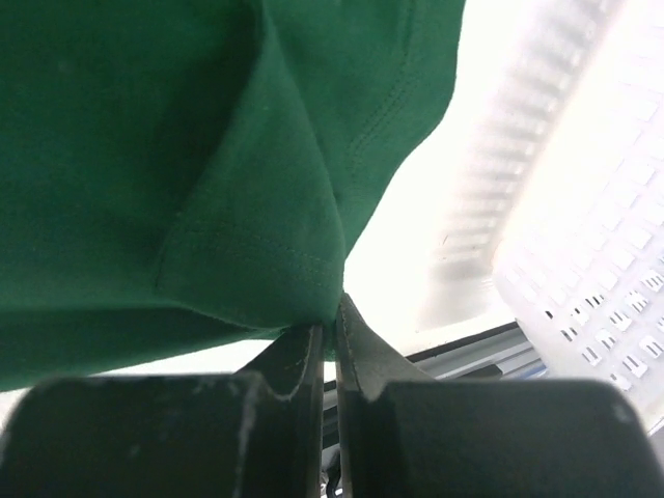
which one is more distant the surface at 287,189 or the surface at 435,227
Format: JSON
Answer: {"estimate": "surface at 435,227"}
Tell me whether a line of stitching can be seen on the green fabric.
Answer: Yes, a line of stitching can be seen on the green fabric.
Which sits further from the lens, the surface at 154,92 or the surface at 174,420? Format: JSON
Answer: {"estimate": "surface at 154,92"}
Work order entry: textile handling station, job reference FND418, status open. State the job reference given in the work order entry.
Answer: The job reference is FND418.
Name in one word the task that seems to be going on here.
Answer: Laundry
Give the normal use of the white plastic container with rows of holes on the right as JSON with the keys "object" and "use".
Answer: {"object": "white perforated plastic basket", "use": "holding or carrying items such as laundry"}
I need the actual distance from the surface at 174,420 to the green cloth near 156,156, not the on-screen one. (Unit: m) Format: JSON
Answer: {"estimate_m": 0.095}
